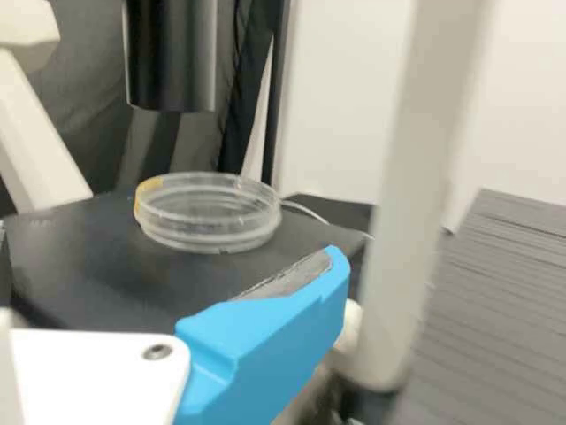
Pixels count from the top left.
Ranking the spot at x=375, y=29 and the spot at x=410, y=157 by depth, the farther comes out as the spot at x=375, y=29.
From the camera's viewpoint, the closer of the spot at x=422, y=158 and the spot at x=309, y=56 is the spot at x=422, y=158.
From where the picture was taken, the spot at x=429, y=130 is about 141 millimeters away.
